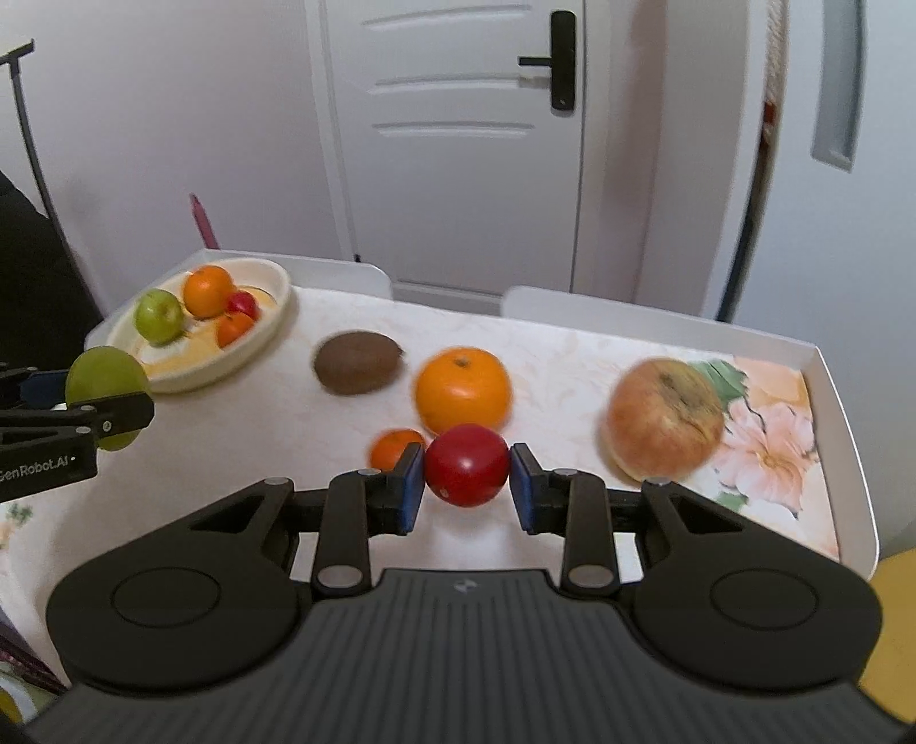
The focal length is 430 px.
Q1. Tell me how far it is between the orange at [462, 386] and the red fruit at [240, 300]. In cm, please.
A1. My estimate is 25.1 cm.

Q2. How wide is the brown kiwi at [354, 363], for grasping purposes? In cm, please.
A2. Around 6.3 cm, I'd say.

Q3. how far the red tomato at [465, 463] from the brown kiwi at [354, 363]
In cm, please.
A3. About 17.7 cm, straight-line.

